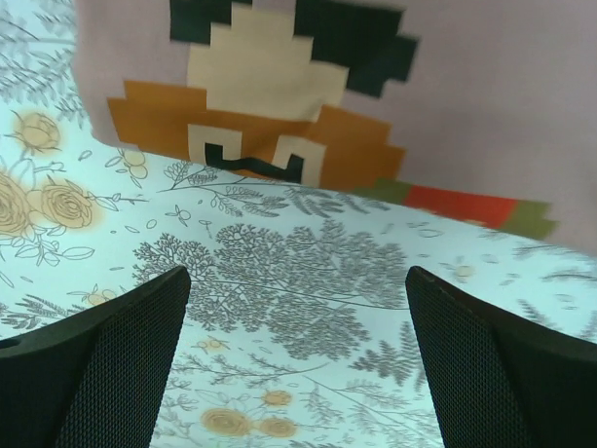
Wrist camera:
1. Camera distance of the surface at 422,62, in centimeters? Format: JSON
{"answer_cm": 12.1}
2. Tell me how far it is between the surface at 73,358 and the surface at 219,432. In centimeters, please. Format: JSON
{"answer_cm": 27.3}
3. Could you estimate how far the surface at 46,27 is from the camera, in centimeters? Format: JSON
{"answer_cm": 15.2}
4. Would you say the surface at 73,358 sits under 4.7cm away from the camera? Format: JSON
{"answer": false}
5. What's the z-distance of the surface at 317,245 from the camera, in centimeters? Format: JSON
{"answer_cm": 19.9}
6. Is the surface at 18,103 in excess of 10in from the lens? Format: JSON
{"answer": false}
